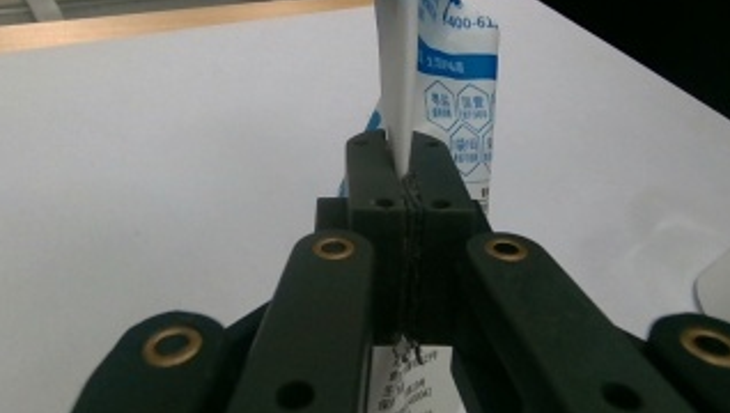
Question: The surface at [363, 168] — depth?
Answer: 10.0 cm

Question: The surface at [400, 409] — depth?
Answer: 10.4 cm

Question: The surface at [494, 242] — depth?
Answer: 8.1 cm

